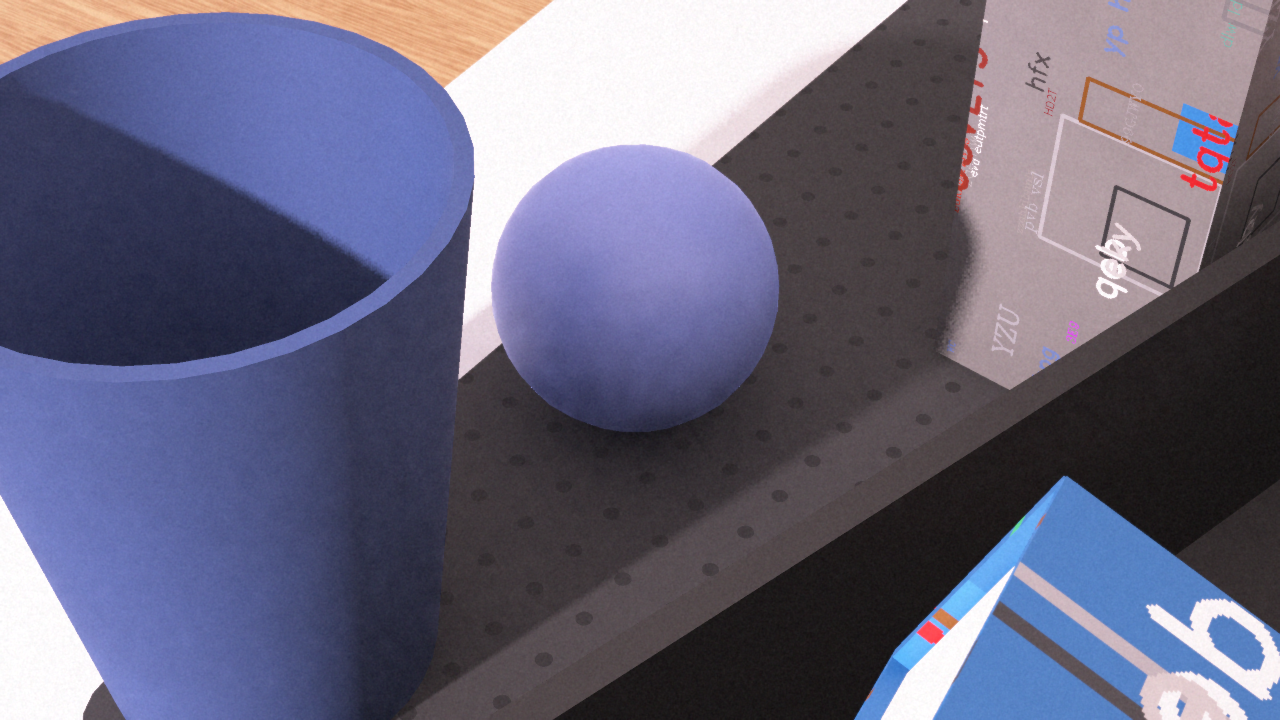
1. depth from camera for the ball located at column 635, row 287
Roughly 13.5 in from the viewpoint.
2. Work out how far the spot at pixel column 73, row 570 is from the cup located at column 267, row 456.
They're about 1.8 in apart.
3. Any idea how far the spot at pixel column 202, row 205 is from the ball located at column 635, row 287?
roughly 3.1 in
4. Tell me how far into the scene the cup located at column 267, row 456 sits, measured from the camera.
The cup located at column 267, row 456 sits about 10.1 in away.
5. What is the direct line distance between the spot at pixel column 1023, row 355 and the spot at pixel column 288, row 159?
Approximately 6.1 in.
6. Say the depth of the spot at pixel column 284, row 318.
About 13.1 in.
